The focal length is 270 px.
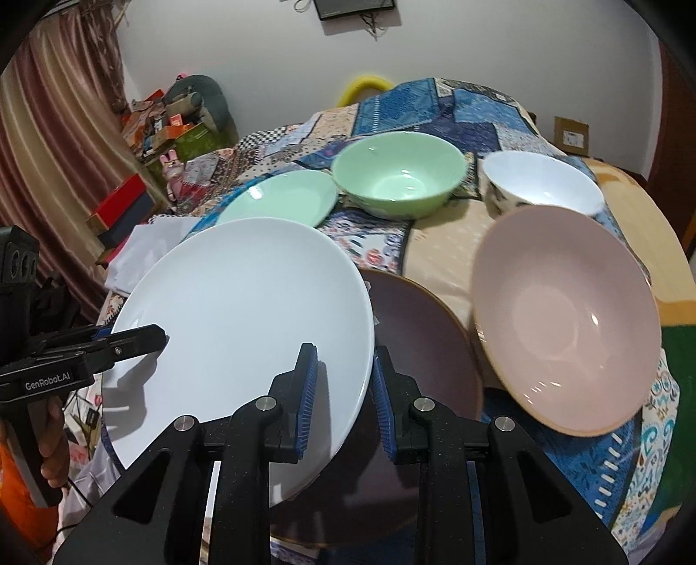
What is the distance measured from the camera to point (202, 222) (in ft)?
1.271

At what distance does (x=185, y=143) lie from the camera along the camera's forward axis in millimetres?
1208

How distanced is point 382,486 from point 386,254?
176mm

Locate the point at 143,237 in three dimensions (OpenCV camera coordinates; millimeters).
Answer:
(-633, -164, 683)

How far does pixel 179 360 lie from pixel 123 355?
0.041 m

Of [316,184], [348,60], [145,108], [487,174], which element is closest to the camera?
[487,174]

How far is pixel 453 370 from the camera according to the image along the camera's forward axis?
140 millimetres

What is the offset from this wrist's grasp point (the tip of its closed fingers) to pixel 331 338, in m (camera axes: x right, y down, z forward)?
(-0.006, -0.012, 0.004)

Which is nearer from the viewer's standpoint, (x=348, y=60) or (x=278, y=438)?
(x=278, y=438)

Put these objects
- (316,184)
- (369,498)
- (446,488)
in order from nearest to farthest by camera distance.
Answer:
(446,488) → (369,498) → (316,184)

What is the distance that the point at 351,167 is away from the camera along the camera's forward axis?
0.979 feet

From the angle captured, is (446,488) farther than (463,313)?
No

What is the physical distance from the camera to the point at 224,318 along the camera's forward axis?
16.7cm

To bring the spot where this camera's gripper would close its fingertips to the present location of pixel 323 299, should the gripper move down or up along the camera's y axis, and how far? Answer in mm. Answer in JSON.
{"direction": "up", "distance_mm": 31}

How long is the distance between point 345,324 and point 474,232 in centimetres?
17.7

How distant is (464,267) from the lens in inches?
7.96

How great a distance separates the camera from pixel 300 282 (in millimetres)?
159

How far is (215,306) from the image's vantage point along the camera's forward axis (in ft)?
0.566

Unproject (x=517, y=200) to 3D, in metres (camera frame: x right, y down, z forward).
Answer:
(0.161, -0.081, 0.196)

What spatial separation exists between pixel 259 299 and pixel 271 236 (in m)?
0.044

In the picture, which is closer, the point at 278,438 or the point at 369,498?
the point at 278,438

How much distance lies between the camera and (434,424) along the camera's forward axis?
0.220ft

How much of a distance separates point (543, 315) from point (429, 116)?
0.607 meters

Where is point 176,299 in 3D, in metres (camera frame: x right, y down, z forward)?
(-0.124, 0.008, 0.177)

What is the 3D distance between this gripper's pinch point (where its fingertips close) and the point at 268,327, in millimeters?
54

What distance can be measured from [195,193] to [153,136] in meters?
0.821

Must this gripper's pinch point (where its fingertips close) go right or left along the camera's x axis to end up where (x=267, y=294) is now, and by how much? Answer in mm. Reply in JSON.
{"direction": "left", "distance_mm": 47}
